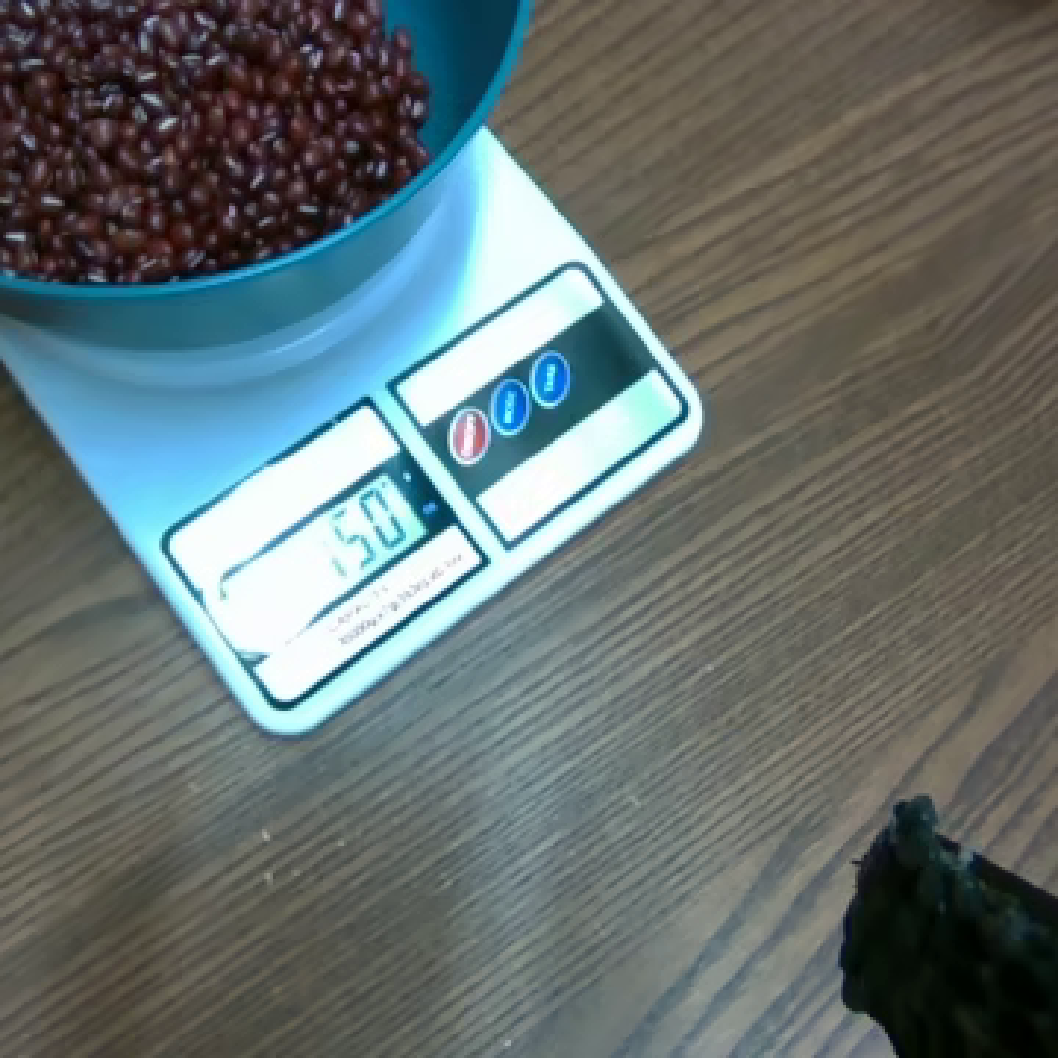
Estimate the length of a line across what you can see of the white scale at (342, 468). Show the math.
Real size ≈ 15.0 cm
Edge pixels: (122, 530), (564, 219)
Size in pixels = sqrt((564 - 122)^2 + (530 - 219)^2) = 540 px
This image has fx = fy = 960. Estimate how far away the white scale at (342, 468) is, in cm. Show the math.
Distance from the camera = focal length * real size / size in pixels = 960 * 15.0 / 540 = 26.7 cm
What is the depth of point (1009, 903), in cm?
7.6
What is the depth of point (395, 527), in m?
0.25
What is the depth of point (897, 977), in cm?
9.3
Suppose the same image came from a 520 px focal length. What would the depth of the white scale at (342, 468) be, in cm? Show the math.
Distance from the camera = focal length * real size / size in pixels = 520 * 15.0 / 540 = 14.4 cm
